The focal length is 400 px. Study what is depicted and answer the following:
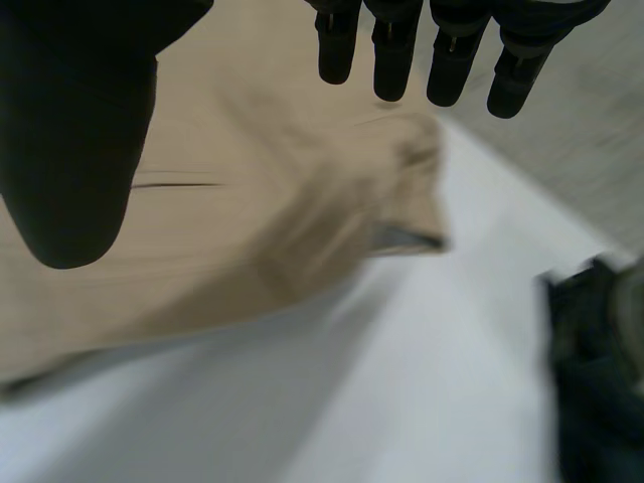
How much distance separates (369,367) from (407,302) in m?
0.069

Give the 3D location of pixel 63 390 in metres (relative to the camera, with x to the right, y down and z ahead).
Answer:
(-0.105, 0.063, 0.162)

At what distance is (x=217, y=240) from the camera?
0.241 metres

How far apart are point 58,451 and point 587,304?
0.365 m

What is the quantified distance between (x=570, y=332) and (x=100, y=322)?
33.3 cm

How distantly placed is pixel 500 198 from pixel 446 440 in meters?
0.354

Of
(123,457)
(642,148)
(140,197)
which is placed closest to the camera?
(123,457)

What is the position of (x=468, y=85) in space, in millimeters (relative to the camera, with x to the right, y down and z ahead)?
(239, -245, 629)

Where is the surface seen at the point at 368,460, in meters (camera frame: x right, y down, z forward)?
(0.025, 0.111, 0.197)

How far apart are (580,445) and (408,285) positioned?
14.7cm

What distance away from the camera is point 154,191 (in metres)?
0.245

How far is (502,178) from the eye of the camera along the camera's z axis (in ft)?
1.822

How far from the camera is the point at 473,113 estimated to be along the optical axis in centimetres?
64.1

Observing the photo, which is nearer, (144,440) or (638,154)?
(144,440)

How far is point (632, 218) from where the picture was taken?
1.877 ft

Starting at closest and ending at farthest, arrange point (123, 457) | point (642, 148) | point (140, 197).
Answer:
point (123, 457), point (140, 197), point (642, 148)

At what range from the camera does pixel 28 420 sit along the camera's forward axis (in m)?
0.151

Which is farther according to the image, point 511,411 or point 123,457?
point 511,411

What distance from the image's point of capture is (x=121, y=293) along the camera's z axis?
19.6 cm

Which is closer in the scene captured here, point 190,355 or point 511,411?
point 190,355

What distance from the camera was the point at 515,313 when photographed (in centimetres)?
33.7

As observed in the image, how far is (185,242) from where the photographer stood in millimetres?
230

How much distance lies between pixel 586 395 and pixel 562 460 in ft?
0.169
